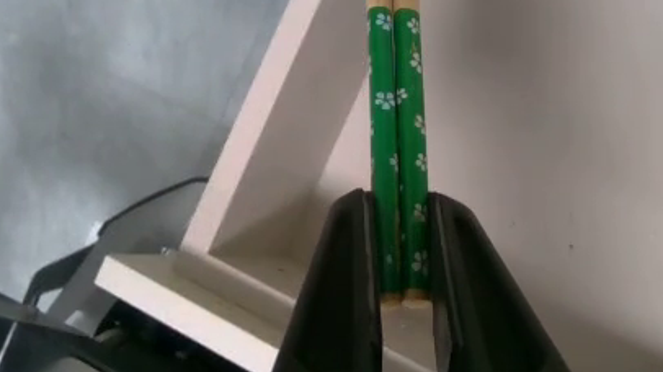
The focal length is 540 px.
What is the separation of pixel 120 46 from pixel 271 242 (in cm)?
70.1

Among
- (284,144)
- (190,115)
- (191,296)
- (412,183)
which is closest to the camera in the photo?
(412,183)

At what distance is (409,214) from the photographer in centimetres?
13.7

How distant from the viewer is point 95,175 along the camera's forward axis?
3.142 ft

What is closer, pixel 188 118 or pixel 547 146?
pixel 547 146

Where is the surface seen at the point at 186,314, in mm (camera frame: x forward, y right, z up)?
(282, -76, -68)

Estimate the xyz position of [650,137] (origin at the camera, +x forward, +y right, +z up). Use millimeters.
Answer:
(409, 252, 38)

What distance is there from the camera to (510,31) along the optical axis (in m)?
0.444

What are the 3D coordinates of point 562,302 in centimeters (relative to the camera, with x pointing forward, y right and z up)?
(41.3, 18.6, -9.4)

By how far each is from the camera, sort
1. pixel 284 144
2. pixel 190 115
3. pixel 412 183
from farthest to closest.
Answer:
pixel 190 115
pixel 284 144
pixel 412 183

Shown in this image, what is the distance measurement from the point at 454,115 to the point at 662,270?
205mm

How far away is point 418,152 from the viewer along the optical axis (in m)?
0.142

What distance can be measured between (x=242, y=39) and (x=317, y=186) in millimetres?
524

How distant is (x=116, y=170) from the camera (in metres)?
0.946

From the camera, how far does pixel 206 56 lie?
922mm

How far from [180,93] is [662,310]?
0.779 meters

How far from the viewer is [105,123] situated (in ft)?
3.157

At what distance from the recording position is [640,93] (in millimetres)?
414

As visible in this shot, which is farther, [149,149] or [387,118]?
[149,149]

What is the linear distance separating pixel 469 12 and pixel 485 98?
7.4 cm

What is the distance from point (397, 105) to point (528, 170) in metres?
0.320

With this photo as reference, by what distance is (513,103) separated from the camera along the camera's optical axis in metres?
0.440

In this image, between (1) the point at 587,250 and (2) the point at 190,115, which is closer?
(1) the point at 587,250
